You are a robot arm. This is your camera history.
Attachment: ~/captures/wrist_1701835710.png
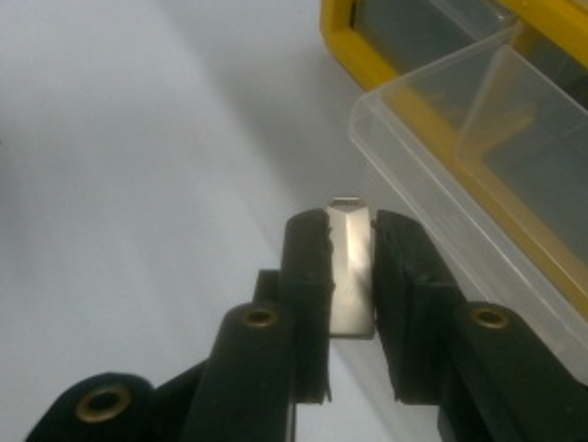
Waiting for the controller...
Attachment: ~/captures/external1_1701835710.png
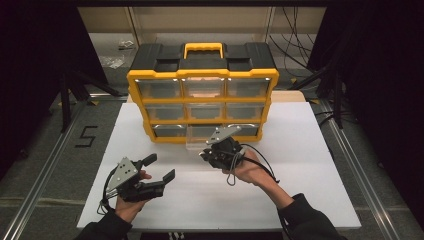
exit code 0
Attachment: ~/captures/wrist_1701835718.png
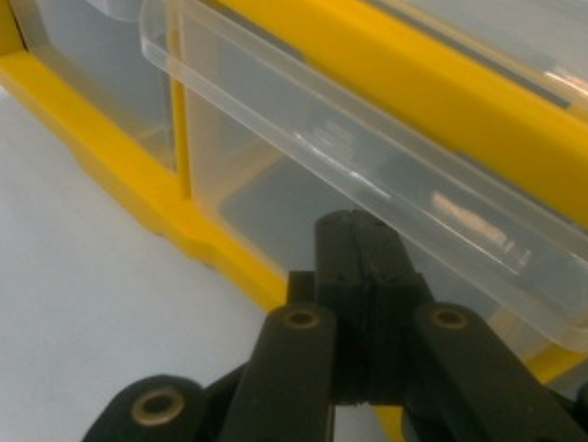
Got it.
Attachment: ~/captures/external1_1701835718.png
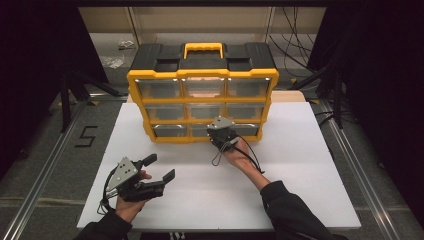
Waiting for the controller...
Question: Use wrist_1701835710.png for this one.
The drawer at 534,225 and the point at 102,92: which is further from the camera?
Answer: Comparing the drawer at 534,225 with the point at 102,92, the object at greater depth is the point at 102,92.

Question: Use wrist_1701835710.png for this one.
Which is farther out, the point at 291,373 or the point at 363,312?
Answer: Ranking the point at 291,373 and the point at 363,312 by depth, the farther comes out as the point at 363,312.

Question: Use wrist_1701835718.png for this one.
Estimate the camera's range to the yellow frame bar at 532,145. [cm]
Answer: Judging by eye, the yellow frame bar at 532,145 is 6.7 centimeters from the camera.

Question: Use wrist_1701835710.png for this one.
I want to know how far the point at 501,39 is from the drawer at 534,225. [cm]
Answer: From the point at 501,39 to the drawer at 534,225 it is 9.8 centimeters.

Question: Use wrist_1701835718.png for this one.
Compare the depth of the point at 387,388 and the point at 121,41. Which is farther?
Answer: Between the point at 387,388 and the point at 121,41, the more distant from the lens is the point at 121,41.

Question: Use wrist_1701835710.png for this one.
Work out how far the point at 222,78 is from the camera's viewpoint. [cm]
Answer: The point at 222,78 lies at roughly 30.8 centimeters from the camera.

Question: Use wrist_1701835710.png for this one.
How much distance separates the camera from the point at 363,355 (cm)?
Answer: The point at 363,355 has a depth from the camera of 21.5 centimeters.

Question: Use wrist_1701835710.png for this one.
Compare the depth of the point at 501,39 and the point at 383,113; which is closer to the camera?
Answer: In the comparison between the point at 501,39 and the point at 383,113, the closer to the camera is the point at 383,113.

